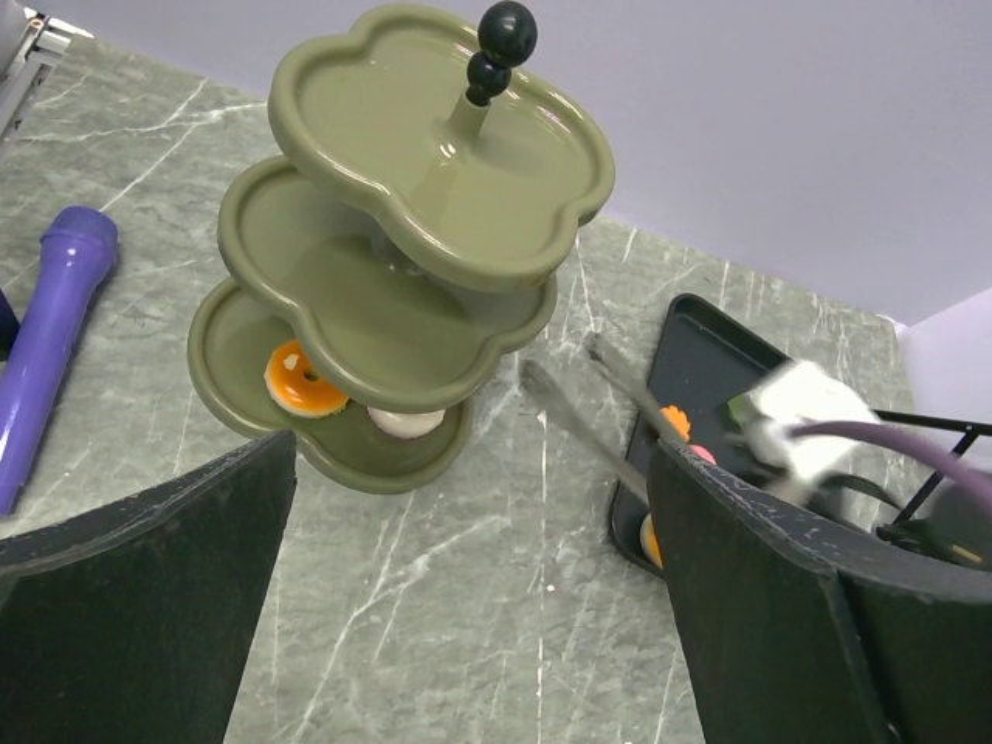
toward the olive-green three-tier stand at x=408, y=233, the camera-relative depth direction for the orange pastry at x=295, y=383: closer
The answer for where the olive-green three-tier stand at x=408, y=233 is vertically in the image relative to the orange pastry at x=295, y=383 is up.
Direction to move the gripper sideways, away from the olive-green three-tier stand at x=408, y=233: right.
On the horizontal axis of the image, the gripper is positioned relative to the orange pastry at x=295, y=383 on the right.
